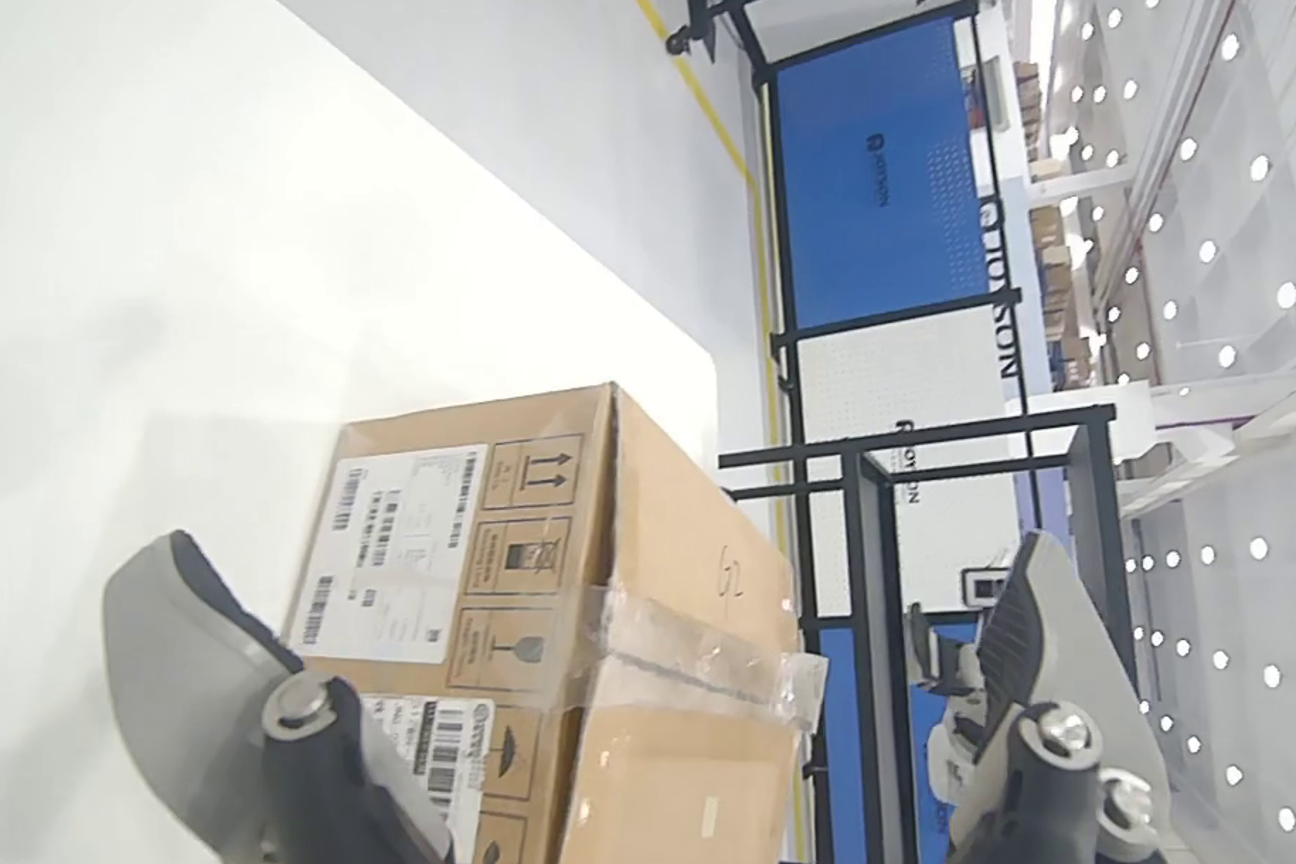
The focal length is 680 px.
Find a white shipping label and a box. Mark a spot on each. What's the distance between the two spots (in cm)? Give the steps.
White shipping label: at (384, 575), depth ≈ 30.2 cm
Box: at (560, 622), depth ≈ 26.1 cm
Difference in the image plane ≈ 8.9 cm
Depth difference = 30.2 - 26.1 = 4.1 cm
Total distance = sqrt(difference in the image plane^2 + depth difference^2) = sqrt(8.9^2 + 4.1^2) = 9.8 cm
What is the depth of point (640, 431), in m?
0.307
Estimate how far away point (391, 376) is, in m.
0.387
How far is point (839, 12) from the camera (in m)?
3.282
